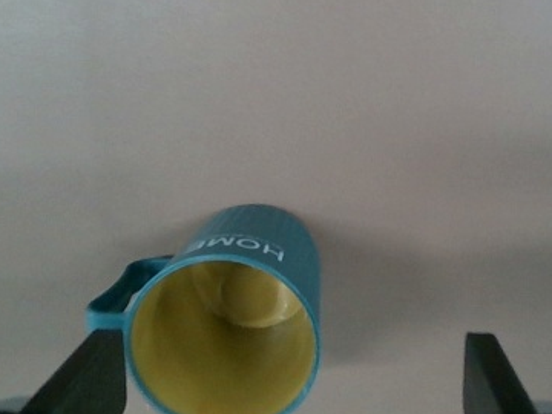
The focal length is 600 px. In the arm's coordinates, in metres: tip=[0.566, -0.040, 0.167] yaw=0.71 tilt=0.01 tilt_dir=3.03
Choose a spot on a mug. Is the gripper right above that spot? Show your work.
Mug: at (224, 336)
Going straight down, the gripper lands at: (320, 203)
Error right in the picture ≈ -0.056 m
Error up in the picture ≈ -0.072 m
Picture right, in the arm's axes = (cos(yaw), sin(yaw)) = (cos(0.71), sin(0.71)) = (0.758, 0.652)
Picture up, in the arm's axes = (-sin(yaw), cos(yaw)) = (-0.652, 0.758)
Move = error right × picture right + error up × picture up = -0.056 × (0.758, 0.652) + (-0.072) × (-0.652, 0.758) = (0.004, -0.091) m
New position = tip + move = (0.566, -0.040) + (0.004, -0.091) = (0.570, -0.131) m
Distance to move = √(0.004² + (-0.091)²) = 0.091 m
Lined up (within 0.02 m)? 0.091 ≥ 0.02, so no
